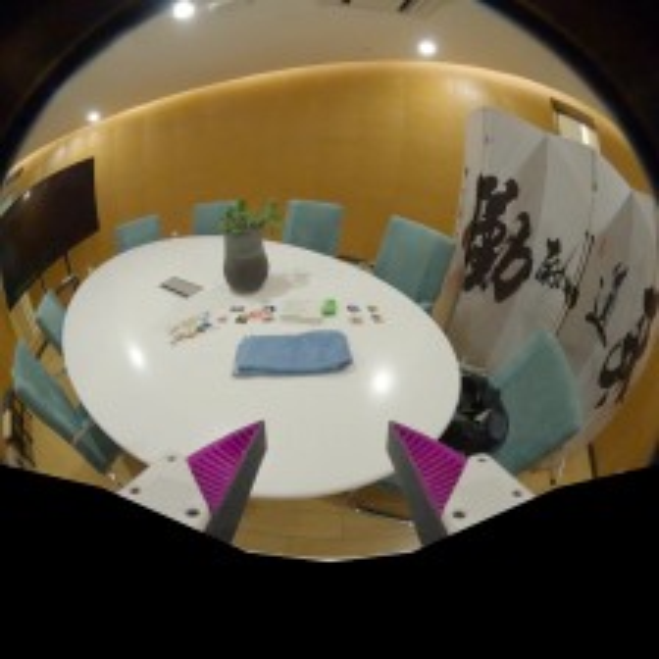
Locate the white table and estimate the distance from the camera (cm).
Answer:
(148,369), 69.7 cm

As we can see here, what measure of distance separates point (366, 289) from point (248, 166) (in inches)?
108.48

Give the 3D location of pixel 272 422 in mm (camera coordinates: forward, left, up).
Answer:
(608, 145, -235)

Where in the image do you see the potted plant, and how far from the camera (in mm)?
[245, 254], 973 mm

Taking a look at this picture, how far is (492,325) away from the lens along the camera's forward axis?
1.542 metres

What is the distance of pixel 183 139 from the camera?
2.278 meters

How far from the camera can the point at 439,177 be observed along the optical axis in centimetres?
210.7

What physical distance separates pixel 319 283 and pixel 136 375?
0.871m

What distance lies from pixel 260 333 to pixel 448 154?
2.490 meters

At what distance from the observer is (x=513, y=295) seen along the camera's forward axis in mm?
1362

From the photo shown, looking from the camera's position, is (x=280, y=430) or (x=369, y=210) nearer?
(x=280, y=430)

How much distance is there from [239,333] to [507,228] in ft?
4.886

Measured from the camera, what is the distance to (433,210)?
7.675 feet

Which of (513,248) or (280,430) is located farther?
(513,248)

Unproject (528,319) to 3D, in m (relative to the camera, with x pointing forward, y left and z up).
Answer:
(1.243, -1.230, 0.058)

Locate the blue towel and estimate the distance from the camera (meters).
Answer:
(292, 354), 0.788 meters

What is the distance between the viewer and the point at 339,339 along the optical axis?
0.833 metres

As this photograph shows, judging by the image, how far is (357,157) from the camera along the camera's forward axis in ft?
7.937

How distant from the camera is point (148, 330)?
85.0 cm

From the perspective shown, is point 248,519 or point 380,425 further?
point 248,519
